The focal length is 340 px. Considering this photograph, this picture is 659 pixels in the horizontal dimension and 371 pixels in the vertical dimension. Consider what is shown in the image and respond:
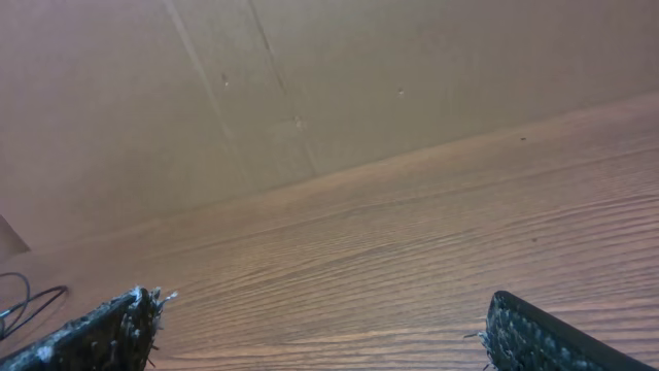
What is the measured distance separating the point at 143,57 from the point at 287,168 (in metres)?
0.33

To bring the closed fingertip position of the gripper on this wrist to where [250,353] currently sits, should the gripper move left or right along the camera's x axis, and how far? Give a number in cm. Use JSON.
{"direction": "left", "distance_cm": 7.4}

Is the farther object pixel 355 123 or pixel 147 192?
pixel 147 192

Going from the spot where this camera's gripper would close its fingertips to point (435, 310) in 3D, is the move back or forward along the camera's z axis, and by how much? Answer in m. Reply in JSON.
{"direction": "forward", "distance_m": 0.205}

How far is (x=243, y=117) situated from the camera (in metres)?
0.63

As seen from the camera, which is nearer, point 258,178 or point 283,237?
point 283,237

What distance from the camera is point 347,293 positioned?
0.36 m

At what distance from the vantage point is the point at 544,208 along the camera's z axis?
1.210ft

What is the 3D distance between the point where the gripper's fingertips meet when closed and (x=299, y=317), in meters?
0.28

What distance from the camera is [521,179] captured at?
0.43 m

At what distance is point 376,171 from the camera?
595 millimetres

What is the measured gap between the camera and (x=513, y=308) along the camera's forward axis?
84 millimetres

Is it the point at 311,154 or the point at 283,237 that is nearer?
the point at 283,237

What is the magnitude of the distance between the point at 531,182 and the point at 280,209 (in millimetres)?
382

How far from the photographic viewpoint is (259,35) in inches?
22.22

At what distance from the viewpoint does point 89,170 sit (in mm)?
737

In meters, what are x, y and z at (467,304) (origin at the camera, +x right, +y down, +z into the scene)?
(0.125, 0.107, 0.294)

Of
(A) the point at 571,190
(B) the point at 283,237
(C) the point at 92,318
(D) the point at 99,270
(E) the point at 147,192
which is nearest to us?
(C) the point at 92,318

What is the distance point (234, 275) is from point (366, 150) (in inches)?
12.79

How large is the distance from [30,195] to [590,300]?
106.4 cm

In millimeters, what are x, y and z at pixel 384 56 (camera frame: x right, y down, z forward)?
(97, -212, 553)

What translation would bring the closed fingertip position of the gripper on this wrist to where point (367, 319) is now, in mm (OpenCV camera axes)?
(39, 94, 221)

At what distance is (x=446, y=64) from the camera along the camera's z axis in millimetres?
547

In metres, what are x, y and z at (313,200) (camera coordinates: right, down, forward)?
(-0.022, 0.028, 0.578)

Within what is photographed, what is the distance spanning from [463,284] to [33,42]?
2.726ft

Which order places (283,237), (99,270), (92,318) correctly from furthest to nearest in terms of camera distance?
(99,270) > (283,237) > (92,318)

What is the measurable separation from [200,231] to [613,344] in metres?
0.59
